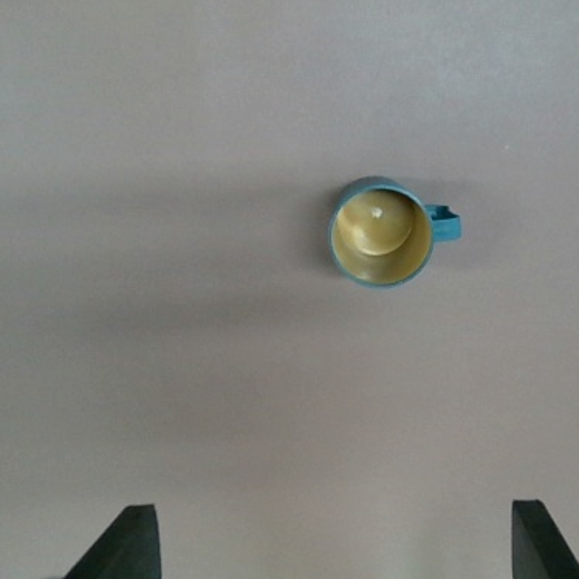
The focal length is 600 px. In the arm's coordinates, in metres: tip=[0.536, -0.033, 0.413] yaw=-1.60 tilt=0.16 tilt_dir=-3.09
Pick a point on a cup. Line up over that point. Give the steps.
Cup: at (383, 234)
Going straight down, the gripper lands at: (352, 240)
Error right in the picture: about 0.028 m
Error up in the picture: about 0.006 m
Picture right, in the arm's axes = (cos(yaw), sin(yaw)) = (cos(-1.60), sin(-1.60)) = (-0.029, -1.000)
Picture up, in the arm's axes = (-sin(yaw), cos(yaw)) = (1.000, -0.029)
Move = error right * picture right + error up * picture up = 0.028 * (-0.029, -1.000) + 0.006 * (1.000, -0.029) = (0.005, -0.028) m
New position = tip + move = (0.536, -0.033) + (0.005, -0.028) = (0.541, -0.061) m
Length of the move = sqrt(0.005^2 + (-0.028)^2) = 0.028 m
Lined up before the move (within 0.02 m)? 0.028 >= 0.02, so no
